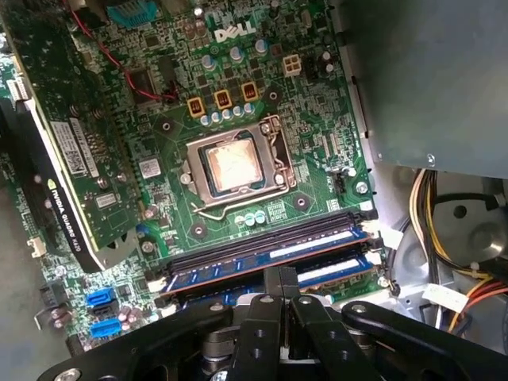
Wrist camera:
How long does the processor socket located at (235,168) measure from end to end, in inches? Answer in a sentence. In the real world, the longest dimension of the processor socket located at (235,168) is about 2.9in.
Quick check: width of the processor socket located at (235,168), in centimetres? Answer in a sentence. The processor socket located at (235,168) is approximately 5.1cm in width.
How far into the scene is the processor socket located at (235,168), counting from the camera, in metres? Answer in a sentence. In camera coordinates, the processor socket located at (235,168) has a depth of 0.212m.
